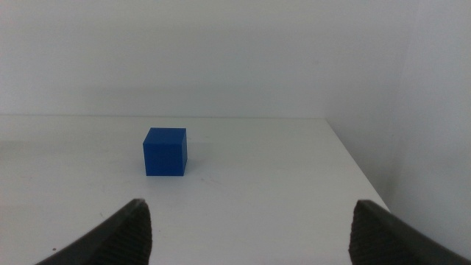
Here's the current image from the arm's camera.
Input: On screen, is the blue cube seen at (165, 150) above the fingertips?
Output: yes
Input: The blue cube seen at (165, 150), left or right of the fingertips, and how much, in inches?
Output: 4.0 left
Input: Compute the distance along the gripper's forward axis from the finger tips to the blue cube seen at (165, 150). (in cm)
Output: 30.9
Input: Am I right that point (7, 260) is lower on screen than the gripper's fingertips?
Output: yes
